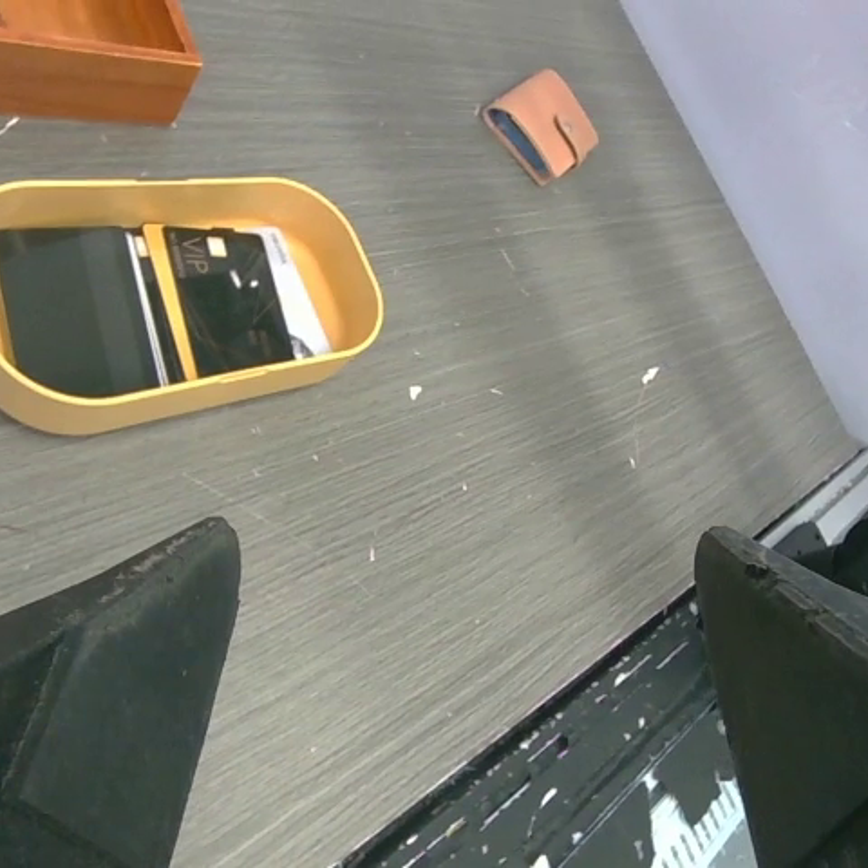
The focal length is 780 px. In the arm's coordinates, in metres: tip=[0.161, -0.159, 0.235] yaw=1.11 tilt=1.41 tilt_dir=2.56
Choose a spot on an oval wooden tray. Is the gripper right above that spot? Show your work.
Oval wooden tray: pixel (235, 203)
Spot straight below the gripper: (129, 703)
Error right in the picture ≈ -0.006 m, ignoring height (the point only appears right of the landing spot because of the viewpoint)
Error up in the picture ≈ 0.237 m
Picture right, in the arm's axes = (cos(yaw), sin(yaw)) = (cos(1.11), sin(1.11)) = (0.445, 0.896)
Picture up, in the arm's axes = (-sin(yaw), cos(yaw)) = (-0.896, 0.445)
Move = error right × picture right + error up × picture up = -0.006 × (0.445, 0.896) + 0.237 × (-0.896, 0.445) = (-0.215, 0.100) m
Target = tip + move = (0.161, -0.159) + (-0.215, 0.100) = (-0.054, -0.059) m
Length of the move = √((-0.215)² + 0.100²) = 0.237 m
Lined up (within 0.02 m)? 0.237 ≥ 0.02, so no
